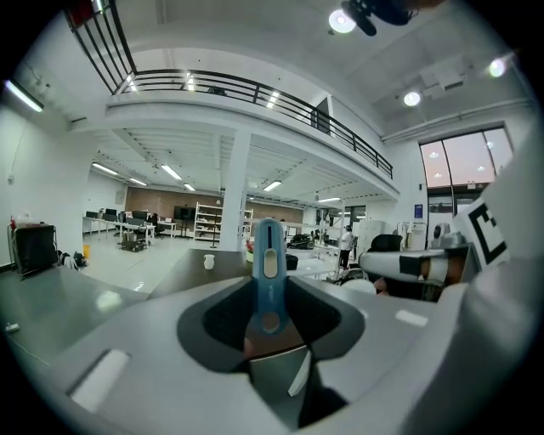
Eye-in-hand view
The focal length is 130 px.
point (x=297, y=271) camera distance ... 2.11 m.
camera-nearest of point (x=389, y=197) and point (x=301, y=263) ... Point (x=301, y=263).
point (x=200, y=114) depth (from camera) ... 1.31 m.
